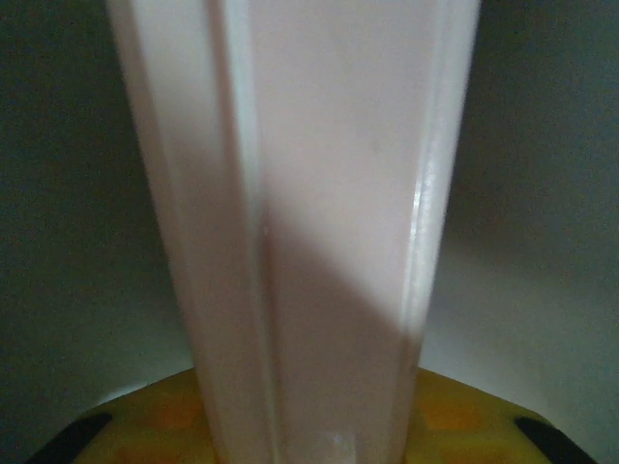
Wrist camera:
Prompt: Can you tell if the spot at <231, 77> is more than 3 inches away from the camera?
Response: No

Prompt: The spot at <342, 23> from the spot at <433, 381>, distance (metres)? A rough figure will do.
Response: 0.07 metres

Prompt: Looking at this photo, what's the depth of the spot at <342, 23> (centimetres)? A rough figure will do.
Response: 4 centimetres

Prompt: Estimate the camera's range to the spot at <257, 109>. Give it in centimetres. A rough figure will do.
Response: 4 centimetres

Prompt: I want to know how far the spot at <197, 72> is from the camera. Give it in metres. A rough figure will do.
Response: 0.04 metres

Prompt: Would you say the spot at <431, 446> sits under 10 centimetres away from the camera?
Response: Yes

